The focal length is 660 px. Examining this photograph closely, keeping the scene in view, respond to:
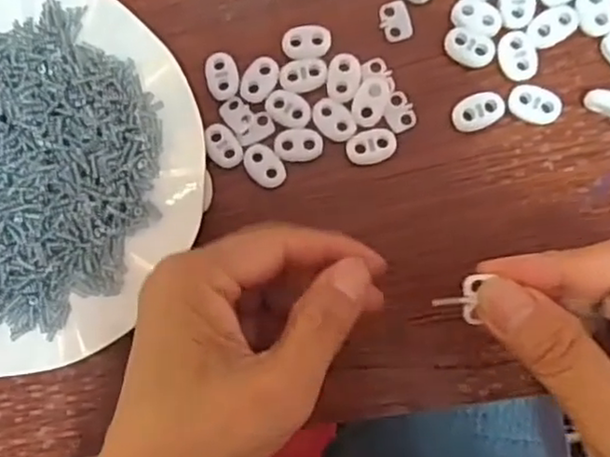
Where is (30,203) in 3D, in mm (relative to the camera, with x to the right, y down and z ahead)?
(-132, -12, 305)

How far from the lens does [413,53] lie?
328 millimetres

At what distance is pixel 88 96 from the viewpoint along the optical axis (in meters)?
0.30

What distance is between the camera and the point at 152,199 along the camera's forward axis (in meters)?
0.31

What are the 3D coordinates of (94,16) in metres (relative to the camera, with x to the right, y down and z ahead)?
(-0.099, -0.100, 0.306)

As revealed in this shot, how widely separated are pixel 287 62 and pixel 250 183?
0.06m

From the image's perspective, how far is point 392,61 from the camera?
0.33m

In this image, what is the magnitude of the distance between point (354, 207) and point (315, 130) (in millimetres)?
41

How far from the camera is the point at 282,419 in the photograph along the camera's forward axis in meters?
0.22

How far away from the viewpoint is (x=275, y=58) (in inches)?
12.72

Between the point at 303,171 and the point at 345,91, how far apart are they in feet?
0.14

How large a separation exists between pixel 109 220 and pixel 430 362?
0.17 m

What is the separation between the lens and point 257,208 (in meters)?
0.32

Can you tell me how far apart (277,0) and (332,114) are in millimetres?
63

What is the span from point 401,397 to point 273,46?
179 mm

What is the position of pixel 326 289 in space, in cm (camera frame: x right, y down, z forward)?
(0.7, 2.2, 24.0)

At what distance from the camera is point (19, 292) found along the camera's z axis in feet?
0.98

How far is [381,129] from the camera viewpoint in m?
0.32
